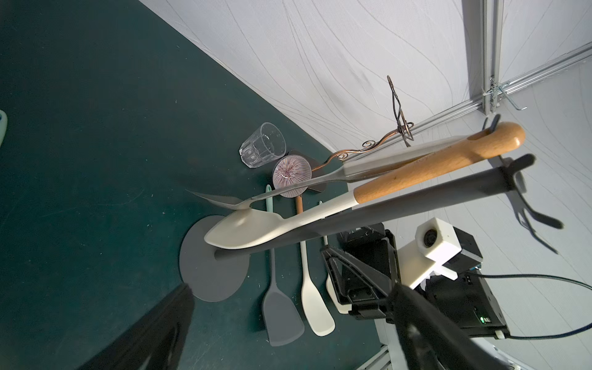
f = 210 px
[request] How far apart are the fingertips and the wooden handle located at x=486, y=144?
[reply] That's about 16.0 cm.
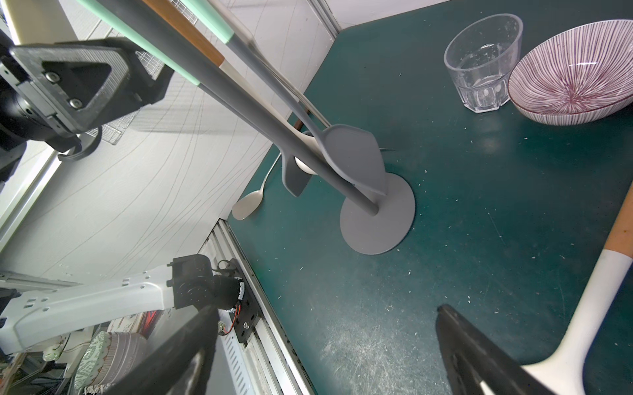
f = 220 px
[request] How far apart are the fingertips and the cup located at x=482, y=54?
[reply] That's about 39.8 cm.
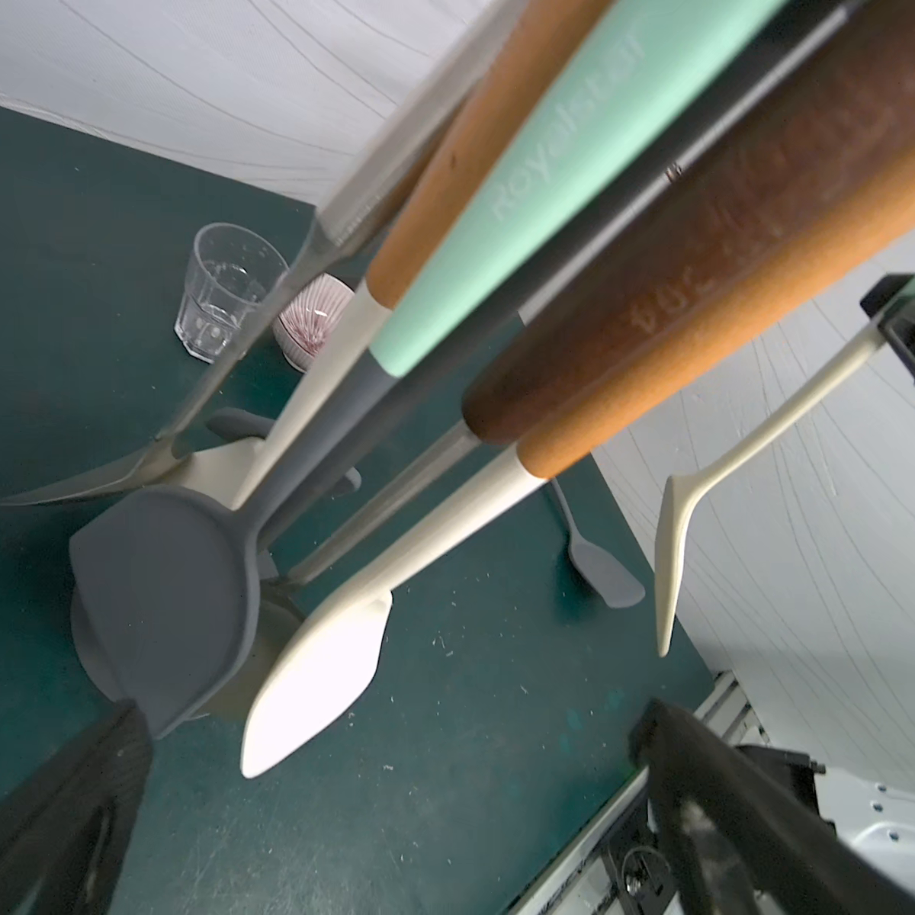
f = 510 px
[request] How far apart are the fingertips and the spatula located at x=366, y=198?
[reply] That's about 13.1 cm.
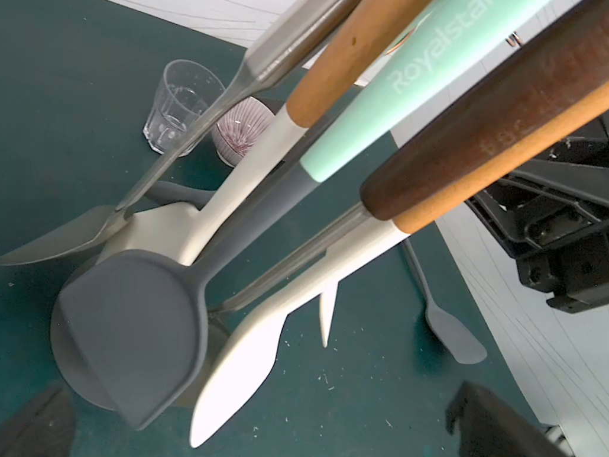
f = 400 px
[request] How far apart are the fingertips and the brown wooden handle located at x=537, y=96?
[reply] That's about 10.2 cm.
